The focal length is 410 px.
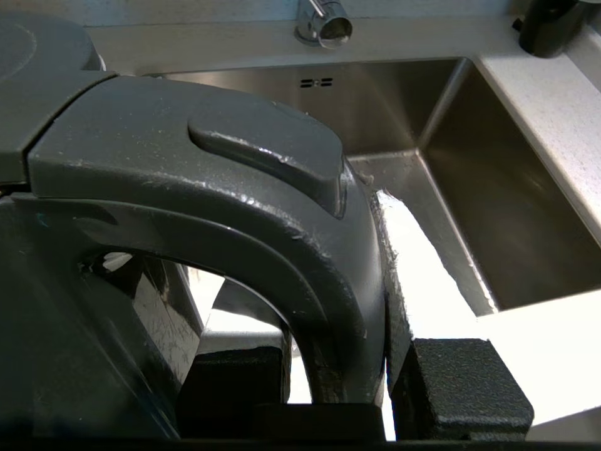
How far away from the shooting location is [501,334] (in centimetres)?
39.4

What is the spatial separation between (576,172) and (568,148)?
43 millimetres

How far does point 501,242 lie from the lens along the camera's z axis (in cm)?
61.6

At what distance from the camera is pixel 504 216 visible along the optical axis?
1.976 ft

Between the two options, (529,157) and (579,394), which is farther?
(529,157)

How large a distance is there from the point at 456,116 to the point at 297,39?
0.285 metres

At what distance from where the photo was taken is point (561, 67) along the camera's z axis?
661 millimetres

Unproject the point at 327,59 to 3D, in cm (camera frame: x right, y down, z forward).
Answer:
(3.9, -24.3, 60.4)

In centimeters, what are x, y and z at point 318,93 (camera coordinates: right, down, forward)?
(2.7, -20.0, 62.5)

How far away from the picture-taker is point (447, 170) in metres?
0.712

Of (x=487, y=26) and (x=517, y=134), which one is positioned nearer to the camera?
(x=517, y=134)

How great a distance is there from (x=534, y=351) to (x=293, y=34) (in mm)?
527

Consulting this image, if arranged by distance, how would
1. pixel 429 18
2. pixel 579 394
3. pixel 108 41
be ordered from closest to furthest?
pixel 579 394
pixel 108 41
pixel 429 18

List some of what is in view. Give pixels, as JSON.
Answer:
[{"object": "electric kettle", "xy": [79, 207]}]

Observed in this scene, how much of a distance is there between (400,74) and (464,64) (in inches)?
4.18

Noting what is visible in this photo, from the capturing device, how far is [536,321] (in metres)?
0.407

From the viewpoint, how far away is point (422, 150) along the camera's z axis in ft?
2.546

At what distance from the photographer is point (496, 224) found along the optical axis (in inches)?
24.40
